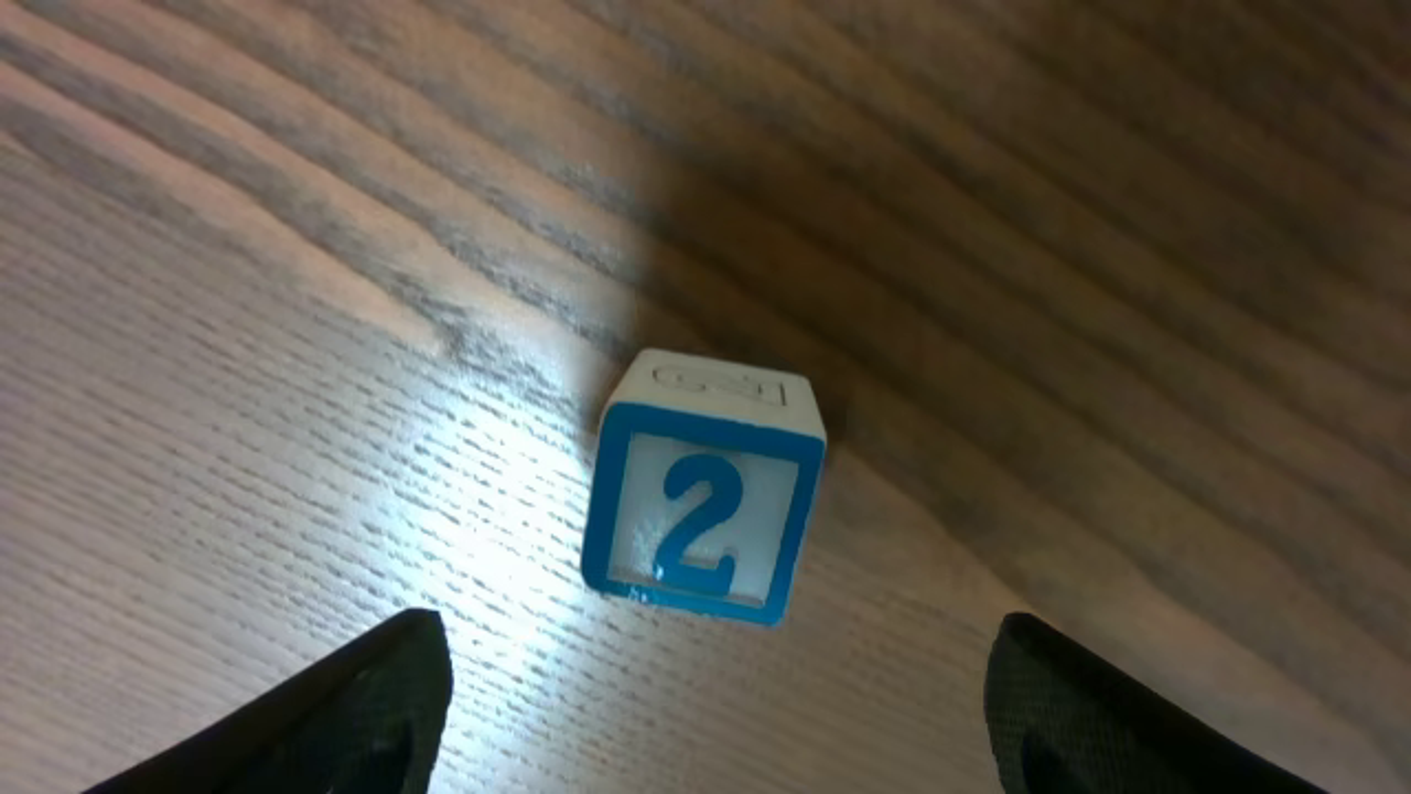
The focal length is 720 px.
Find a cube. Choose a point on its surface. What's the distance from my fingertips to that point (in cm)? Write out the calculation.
Where the fingertips would meet: pixel (703, 651), depth ≈ 9.5 cm
Cube: pixel (713, 440), depth ≈ 9.3 cm
Forward = object depth − fingertip depth = 9.3 − 9.5 = -0.2 cm
Right of the fingertips ≈ 0.1 cm
Down from the fingertips ≈ -2.8 cm
Straight-line distance = √(forward² + right² + down²) = √((-0.2)² + 0.1² + (-2.8)²) = 2.8 cm
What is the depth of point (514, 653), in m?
0.141
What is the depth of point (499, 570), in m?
0.136
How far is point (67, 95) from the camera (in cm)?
11.5
